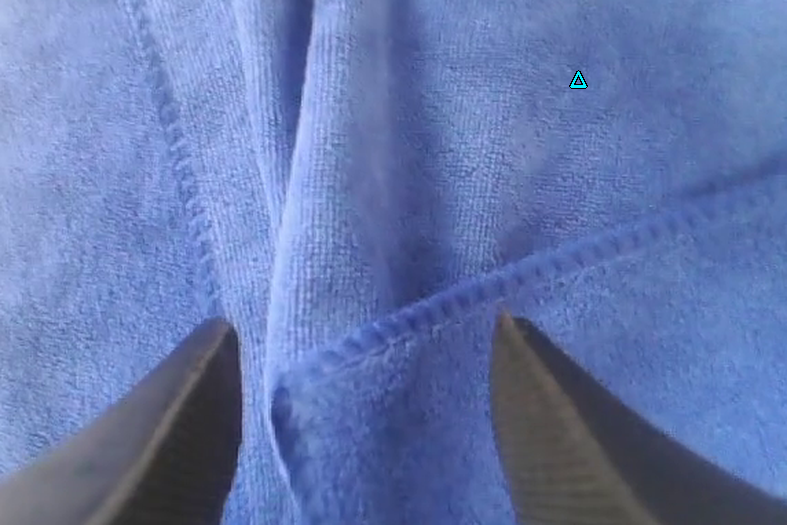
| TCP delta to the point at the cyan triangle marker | 5.3 centimetres to the right; 3.8 centimetres up; 6.3 centimetres forward |
